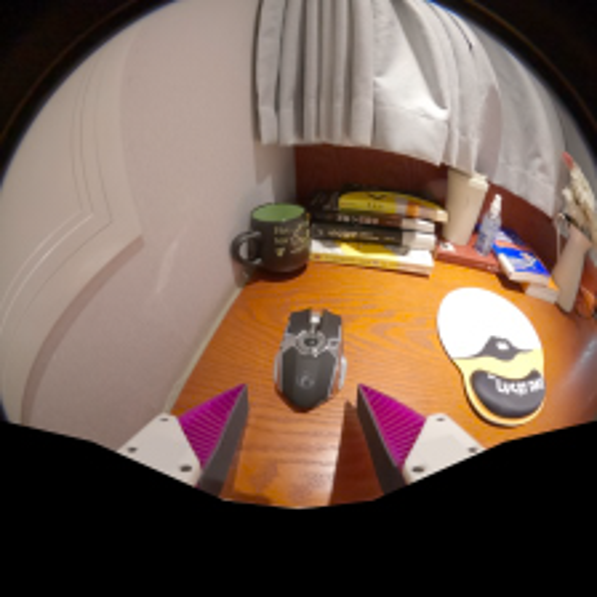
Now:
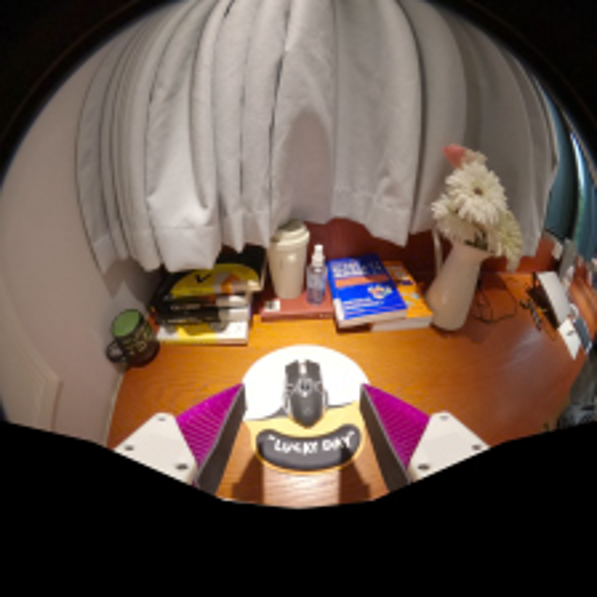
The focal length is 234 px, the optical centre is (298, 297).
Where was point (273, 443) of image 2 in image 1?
[493, 383]
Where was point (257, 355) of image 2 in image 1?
[444, 290]
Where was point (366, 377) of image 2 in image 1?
[532, 330]
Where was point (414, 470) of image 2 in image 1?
on the gripper
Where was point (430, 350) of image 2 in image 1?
[558, 322]
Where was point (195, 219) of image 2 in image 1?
[433, 113]
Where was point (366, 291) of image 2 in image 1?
[519, 254]
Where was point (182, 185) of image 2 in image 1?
[415, 83]
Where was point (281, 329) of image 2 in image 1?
[456, 271]
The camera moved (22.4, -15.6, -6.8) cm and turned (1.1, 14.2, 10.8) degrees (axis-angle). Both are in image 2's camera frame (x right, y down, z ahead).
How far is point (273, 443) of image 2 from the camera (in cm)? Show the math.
Match in image 1: (493, 383)
Lens distortion: too large to triangulate
Depth by eye ≈ 29.6 cm
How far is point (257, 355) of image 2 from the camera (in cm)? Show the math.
Match in image 1: (444, 290)
Lens distortion: too large to triangulate
Depth by eye ≈ 44.4 cm
